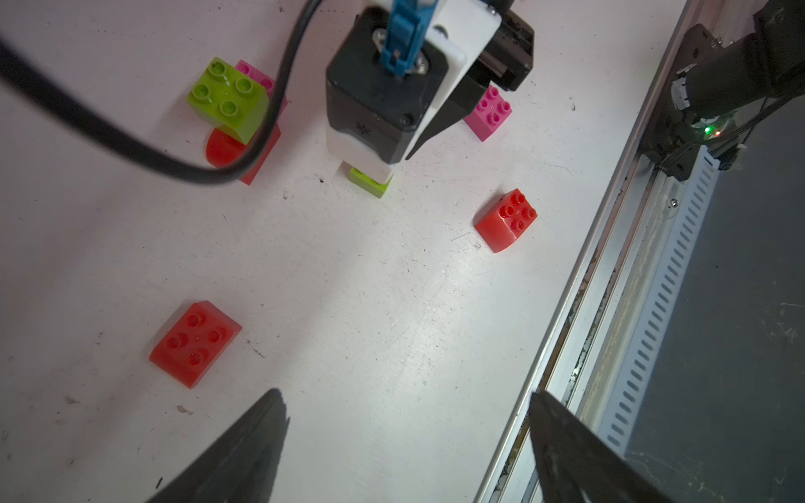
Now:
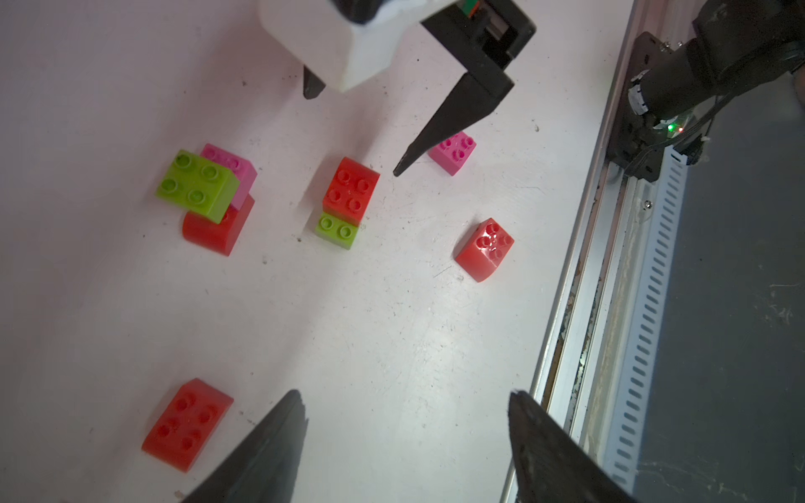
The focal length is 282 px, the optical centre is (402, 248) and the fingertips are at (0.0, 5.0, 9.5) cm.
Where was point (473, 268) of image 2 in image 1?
[492, 238]
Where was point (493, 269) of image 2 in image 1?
[512, 241]
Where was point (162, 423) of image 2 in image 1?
[171, 336]
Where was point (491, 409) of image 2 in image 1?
[491, 378]
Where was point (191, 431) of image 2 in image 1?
[199, 348]
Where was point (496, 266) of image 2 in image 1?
[515, 238]
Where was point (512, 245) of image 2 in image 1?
[534, 219]
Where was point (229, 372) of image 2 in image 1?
[240, 300]
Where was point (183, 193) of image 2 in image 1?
[215, 104]
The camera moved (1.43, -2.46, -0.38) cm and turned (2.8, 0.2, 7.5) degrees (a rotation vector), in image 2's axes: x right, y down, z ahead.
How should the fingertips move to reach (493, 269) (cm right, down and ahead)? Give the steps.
In image 1: (512, 241)
Lens distortion: small
Corrected for the turn = (512, 241) rotated by (-2.8, -0.2, -7.5) degrees = (510, 241)
Disparity in y = 241 - 269 = -28 px
Pixels from centre = 241 - 248 = -7 px
Depth = (focal length * move down - pixels from centre * move ahead) / disparity = (282 * (-2.46) - (-7) * (-0.38)) / (-28) = (-693.72 - 2.66) / (-28) = -696.38 / (-28) = 24.9 cm
Right of the camera = (x - centre x) * depth / focal length = (493 - 402) * 24.9 / 282 = 8.0 cm
Down from the camera = (y - centre y) * depth / focal length = (269 - 248) * 24.9 / 282 = 1.9 cm
Offset = (right, down, depth) - fingertips = (8.0, 1.9, 24.9) - (0.0, 5.0, 9.5) = (8.0, -3.1, 15.4) cm
Would closing now pinch that exact spot? no
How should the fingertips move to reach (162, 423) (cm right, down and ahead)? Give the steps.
In image 1: (171, 336)
Lens distortion: small, but non-square pixels can throw off triangulation
Depth: about 17.8 cm
Right of the camera: about -15.3 cm
Down from the camera: about 10.4 cm
Offset = (right, down, depth) - fingertips = (-15.3, 10.4, 17.8) - (0.0, 5.0, 9.5) = (-15.3, 5.4, 8.3) cm
Would closing now pinch that exact spot? no
